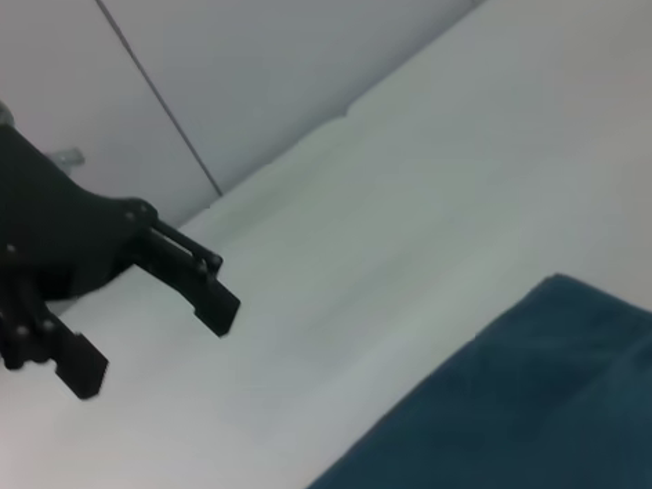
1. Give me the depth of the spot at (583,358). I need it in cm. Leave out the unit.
43.9
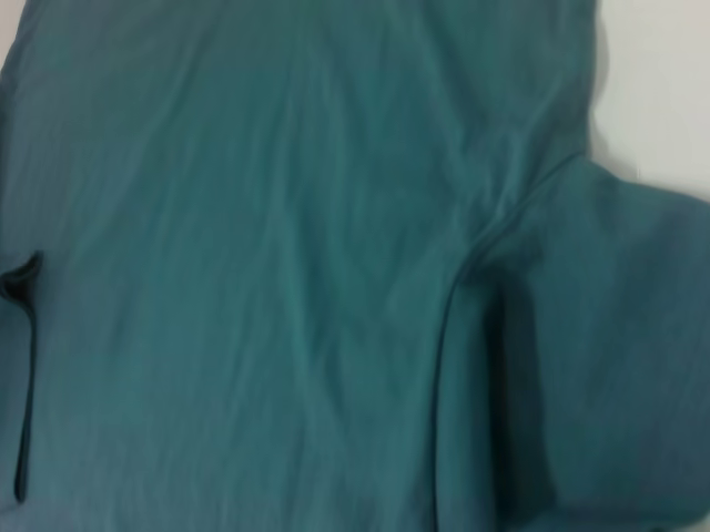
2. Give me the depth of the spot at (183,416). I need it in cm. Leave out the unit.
32.9
